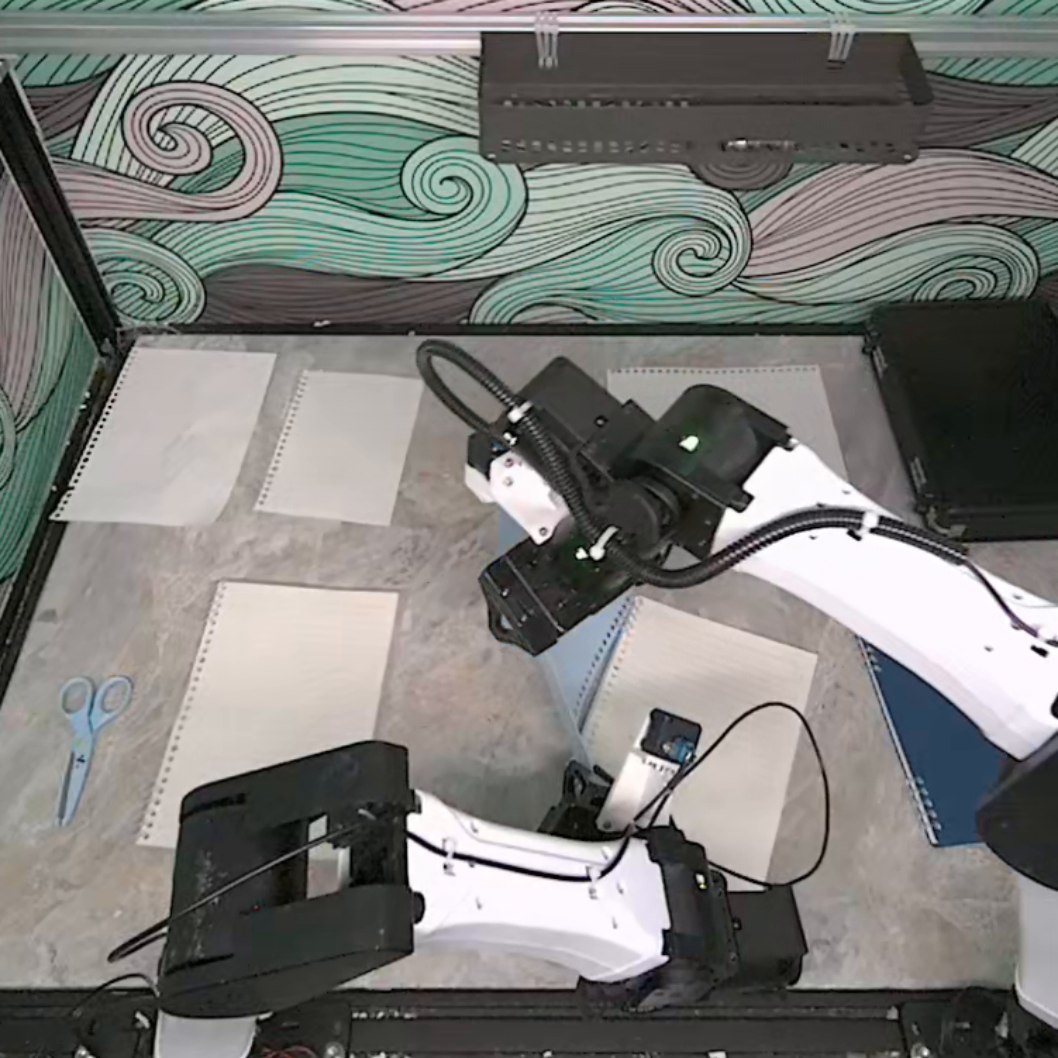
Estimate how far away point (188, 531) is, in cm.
105.2
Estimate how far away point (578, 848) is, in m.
0.536
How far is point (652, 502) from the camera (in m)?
0.524
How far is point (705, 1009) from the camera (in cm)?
78.3
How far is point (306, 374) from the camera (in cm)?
119.2
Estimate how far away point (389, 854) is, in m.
0.464
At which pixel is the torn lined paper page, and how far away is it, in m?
(172, 438), 1.128 m
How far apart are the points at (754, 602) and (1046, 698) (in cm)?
53.7
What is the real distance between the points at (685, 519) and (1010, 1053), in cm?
51.1
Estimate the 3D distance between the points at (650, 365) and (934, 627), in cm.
73.9
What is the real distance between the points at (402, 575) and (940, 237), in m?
0.718
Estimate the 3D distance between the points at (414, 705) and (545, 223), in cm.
54.7
